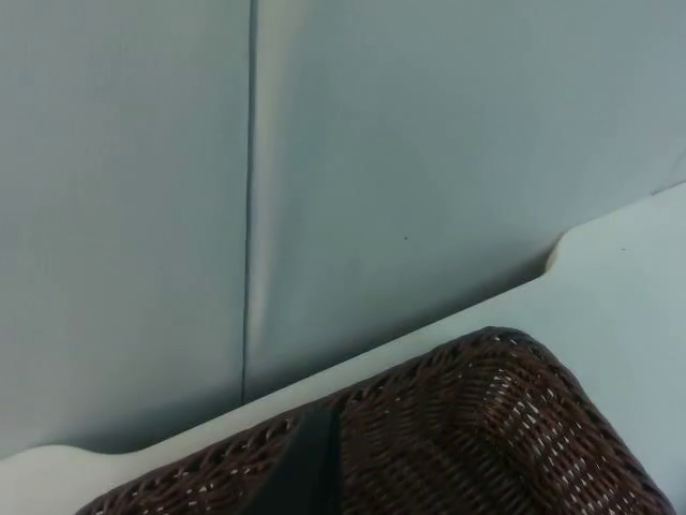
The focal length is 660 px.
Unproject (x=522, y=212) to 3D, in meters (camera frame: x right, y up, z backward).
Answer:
(0.128, 0.042, -0.484)

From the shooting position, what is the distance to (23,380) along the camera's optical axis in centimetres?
33.6

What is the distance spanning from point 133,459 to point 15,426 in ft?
0.221

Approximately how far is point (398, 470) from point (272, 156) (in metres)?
0.207

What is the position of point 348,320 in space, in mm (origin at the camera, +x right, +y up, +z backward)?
(1, -36, -471)

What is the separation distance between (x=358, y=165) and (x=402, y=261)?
0.122 metres

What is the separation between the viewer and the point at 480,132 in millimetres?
374

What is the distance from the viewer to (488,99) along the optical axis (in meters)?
0.353

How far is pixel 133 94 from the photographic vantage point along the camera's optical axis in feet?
0.787

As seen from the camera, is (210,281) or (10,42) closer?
(10,42)

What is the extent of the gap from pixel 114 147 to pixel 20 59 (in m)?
0.049

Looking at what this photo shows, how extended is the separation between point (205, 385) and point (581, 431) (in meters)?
0.236

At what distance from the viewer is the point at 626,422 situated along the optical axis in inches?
17.92

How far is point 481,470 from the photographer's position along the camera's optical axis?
403mm

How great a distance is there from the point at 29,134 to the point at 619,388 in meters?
0.407

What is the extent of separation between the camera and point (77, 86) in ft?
0.743

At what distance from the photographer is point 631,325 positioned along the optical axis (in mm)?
503

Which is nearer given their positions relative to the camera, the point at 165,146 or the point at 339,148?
the point at 165,146

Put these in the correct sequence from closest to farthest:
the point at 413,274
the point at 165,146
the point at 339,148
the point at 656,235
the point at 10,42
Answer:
1. the point at 10,42
2. the point at 165,146
3. the point at 339,148
4. the point at 413,274
5. the point at 656,235

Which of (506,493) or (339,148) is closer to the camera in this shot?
(339,148)

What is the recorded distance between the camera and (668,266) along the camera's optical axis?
0.543 m

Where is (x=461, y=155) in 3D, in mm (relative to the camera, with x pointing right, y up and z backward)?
(66, 67, -381)

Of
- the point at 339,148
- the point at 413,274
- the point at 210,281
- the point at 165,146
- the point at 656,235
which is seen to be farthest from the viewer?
the point at 656,235
